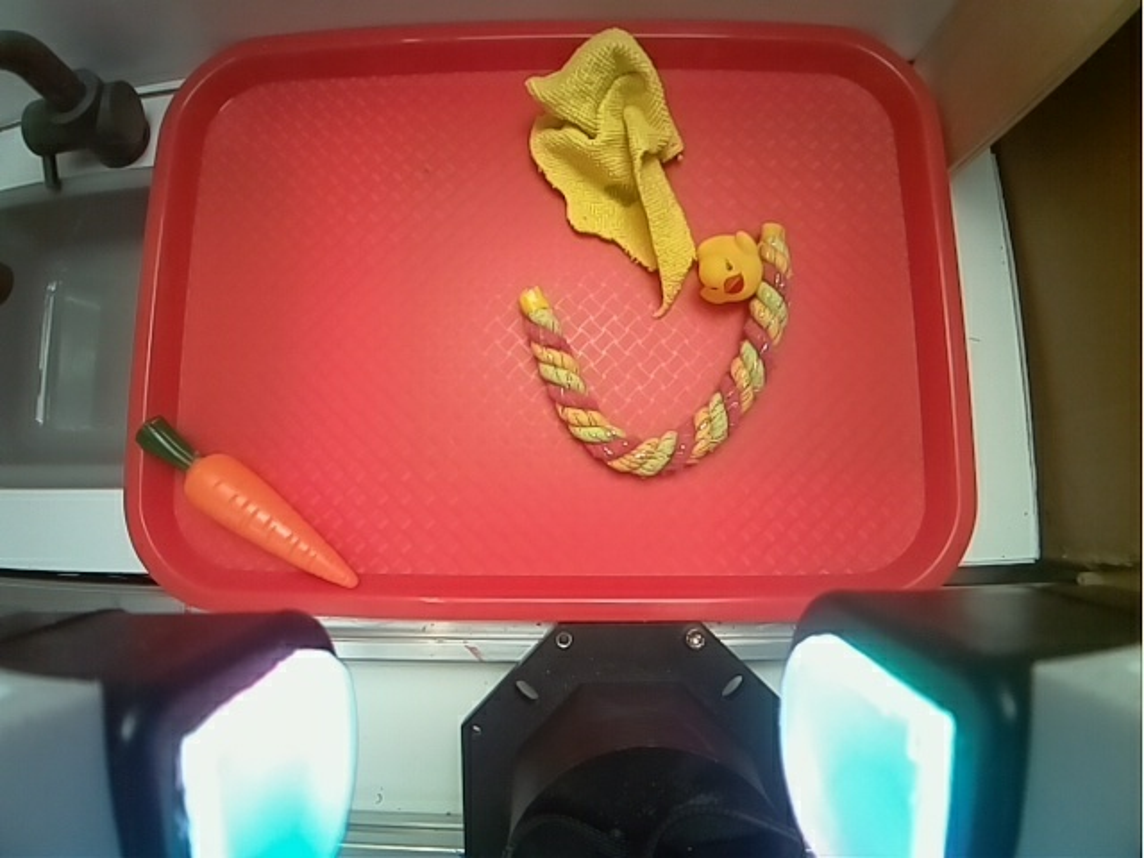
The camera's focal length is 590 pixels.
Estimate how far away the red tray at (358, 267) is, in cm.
30.2
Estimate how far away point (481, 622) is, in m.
0.29
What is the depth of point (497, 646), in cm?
28.8
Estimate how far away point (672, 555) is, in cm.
28.8
